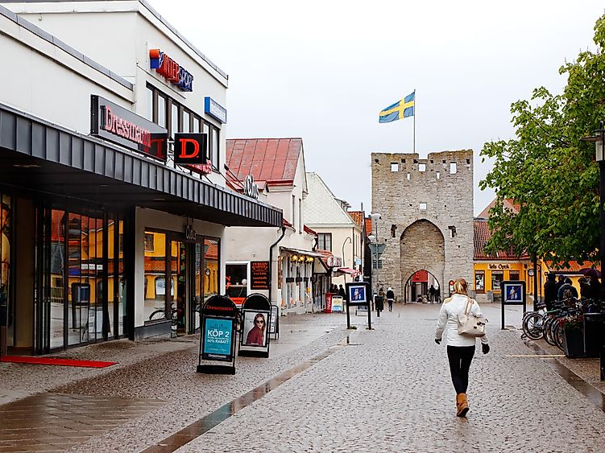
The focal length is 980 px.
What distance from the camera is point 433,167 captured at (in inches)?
3041

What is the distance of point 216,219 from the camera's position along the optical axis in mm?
27689

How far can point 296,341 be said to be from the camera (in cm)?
2433

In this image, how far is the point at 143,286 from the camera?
895 inches

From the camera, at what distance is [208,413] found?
11492 mm

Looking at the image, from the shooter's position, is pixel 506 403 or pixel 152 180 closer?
pixel 506 403

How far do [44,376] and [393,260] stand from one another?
63473 mm

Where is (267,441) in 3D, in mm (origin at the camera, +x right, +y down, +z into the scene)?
(-341, 2116, 9596)

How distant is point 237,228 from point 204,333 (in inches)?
965

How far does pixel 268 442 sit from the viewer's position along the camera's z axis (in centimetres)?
950

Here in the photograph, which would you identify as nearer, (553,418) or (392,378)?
(553,418)

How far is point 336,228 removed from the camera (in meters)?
71.4

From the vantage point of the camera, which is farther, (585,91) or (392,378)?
(585,91)

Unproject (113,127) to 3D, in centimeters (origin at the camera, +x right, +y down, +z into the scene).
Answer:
(-347, -182, 1796)

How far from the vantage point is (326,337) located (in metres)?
26.2

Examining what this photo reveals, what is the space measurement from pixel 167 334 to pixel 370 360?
698cm

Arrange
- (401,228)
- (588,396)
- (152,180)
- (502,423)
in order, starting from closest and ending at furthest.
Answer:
(502,423) → (588,396) → (152,180) → (401,228)

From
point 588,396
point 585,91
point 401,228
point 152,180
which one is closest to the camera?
point 588,396

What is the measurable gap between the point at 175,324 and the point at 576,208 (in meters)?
10.3

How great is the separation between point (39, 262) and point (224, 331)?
13.5 ft

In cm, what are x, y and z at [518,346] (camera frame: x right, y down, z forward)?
(516, 287, 2329)

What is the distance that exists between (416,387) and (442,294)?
63392 mm

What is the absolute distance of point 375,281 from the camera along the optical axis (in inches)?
3045
